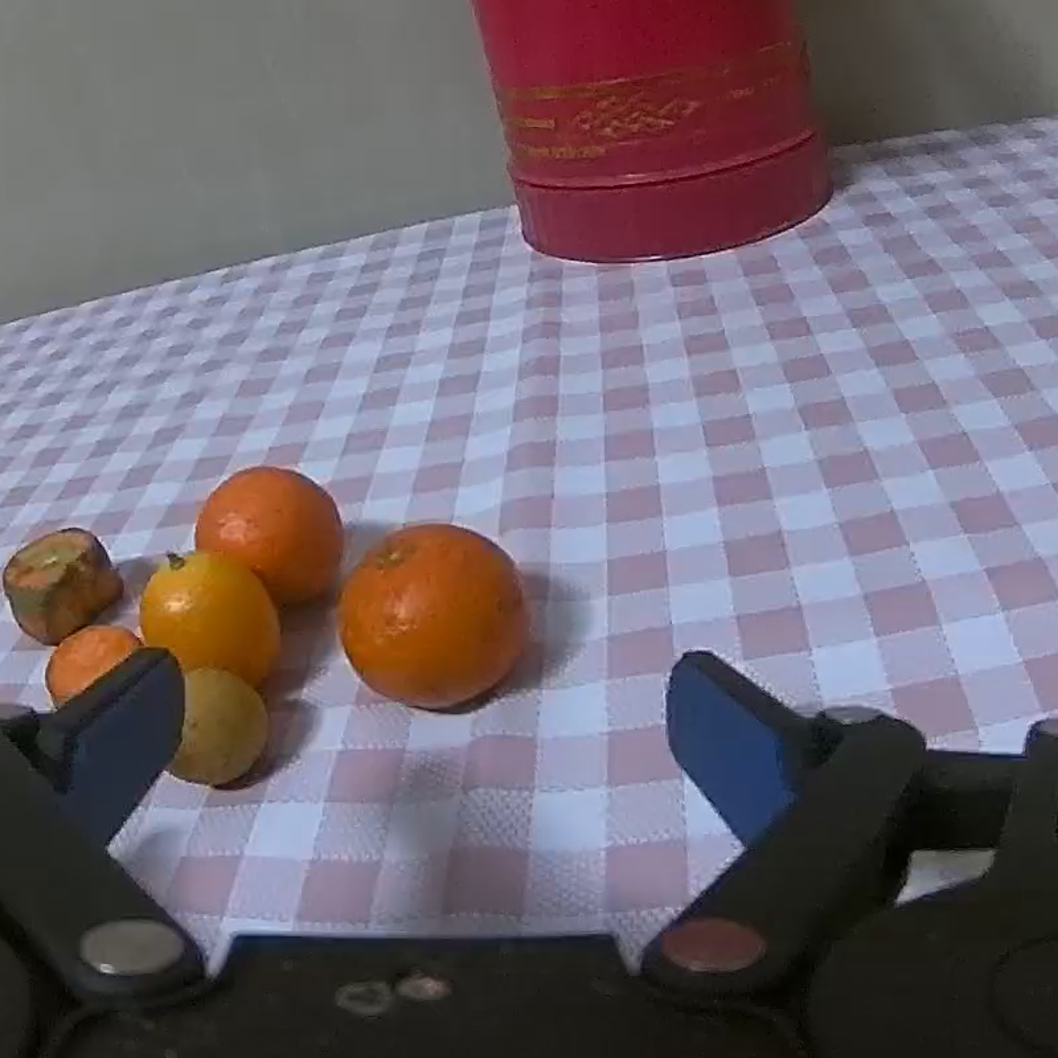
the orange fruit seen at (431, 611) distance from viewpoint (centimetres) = 19.9
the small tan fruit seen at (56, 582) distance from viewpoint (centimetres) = 26.2
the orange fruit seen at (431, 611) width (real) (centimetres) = 4.0
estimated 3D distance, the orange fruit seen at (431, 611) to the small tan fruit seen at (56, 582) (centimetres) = 12.3
